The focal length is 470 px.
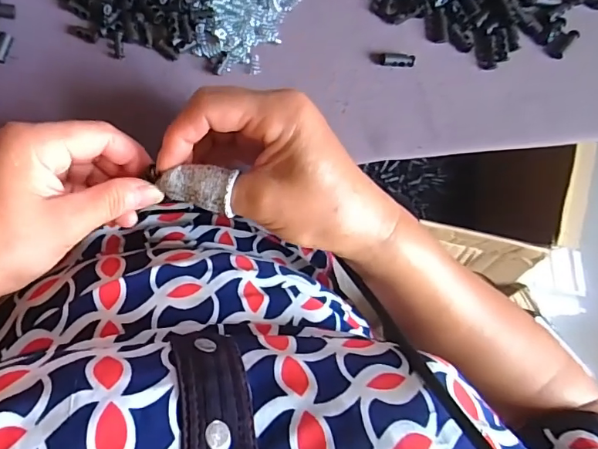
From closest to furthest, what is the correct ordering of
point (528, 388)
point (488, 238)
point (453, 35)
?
point (528, 388) → point (453, 35) → point (488, 238)

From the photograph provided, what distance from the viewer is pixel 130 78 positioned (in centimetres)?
30.1

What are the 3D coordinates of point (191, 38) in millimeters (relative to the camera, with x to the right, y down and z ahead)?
(-72, -123, 294)

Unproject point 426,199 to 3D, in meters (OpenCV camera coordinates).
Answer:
(0.209, -0.047, 0.873)

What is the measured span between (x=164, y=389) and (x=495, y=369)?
0.705 ft

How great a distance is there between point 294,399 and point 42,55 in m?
0.253

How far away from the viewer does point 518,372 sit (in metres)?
0.319

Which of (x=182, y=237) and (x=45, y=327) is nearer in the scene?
(x=45, y=327)

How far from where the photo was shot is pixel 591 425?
31.2 cm

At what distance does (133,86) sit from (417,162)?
0.622 m

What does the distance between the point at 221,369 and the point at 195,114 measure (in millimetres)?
122

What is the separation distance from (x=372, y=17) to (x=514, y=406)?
0.271 meters

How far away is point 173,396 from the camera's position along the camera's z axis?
0.599 ft

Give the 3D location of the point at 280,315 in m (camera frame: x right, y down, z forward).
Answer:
(-0.013, 0.050, 0.268)

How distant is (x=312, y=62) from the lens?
0.338 metres

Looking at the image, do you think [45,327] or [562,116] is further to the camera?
[562,116]

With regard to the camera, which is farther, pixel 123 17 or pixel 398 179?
pixel 398 179

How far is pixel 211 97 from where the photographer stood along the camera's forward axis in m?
0.228

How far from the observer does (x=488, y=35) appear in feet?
1.228

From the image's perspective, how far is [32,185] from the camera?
20.4cm

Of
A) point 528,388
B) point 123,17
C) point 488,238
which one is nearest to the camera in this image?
point 123,17

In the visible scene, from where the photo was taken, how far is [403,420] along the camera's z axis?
0.210 m

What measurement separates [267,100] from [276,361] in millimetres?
123
